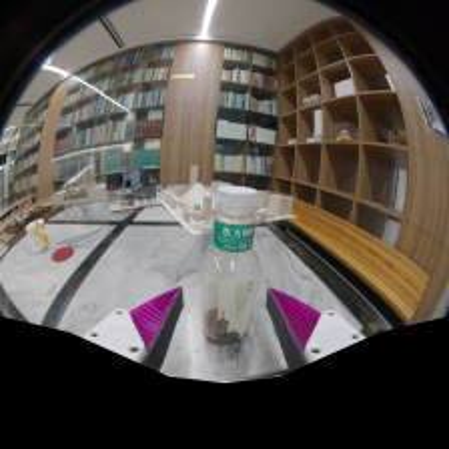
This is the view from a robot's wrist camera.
[request] If the dark strip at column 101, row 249 started tipping sideways toward the small bottle at column 231, row 273, which side of the dark strip, right or left as the camera sees it, would need a brace?
[A] left
[B] right
[reply] B
[request] In a swap of the small bottle at column 231, row 273 and the dark strip, is the small bottle at column 231, row 273's trip across the image toward the right or left?
[A] left
[B] right
[reply] A
